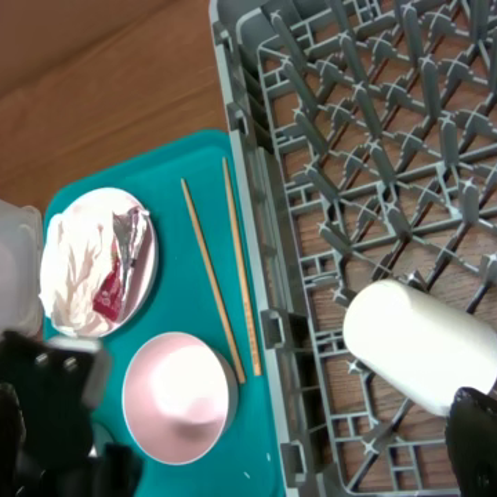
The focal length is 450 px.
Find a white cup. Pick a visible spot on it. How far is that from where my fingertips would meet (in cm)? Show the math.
Where the fingertips would meet: pixel (231, 411), depth ≈ 9.5 cm
White cup: pixel (424, 344), depth ≈ 27.9 cm
Ahead = object depth − fingertip depth = 27.9 − 9.5 = 18.4 cm
Right of the fingertips ≈ 12.0 cm
Down from the fingertips ≈ 2.6 cm
Distance = √(ahead² + right² + down²) = √(18.4² + 12.0² + 2.6²) = 22.1 cm
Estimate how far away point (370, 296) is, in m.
0.31
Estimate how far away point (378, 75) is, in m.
0.44
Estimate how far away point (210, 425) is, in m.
0.44
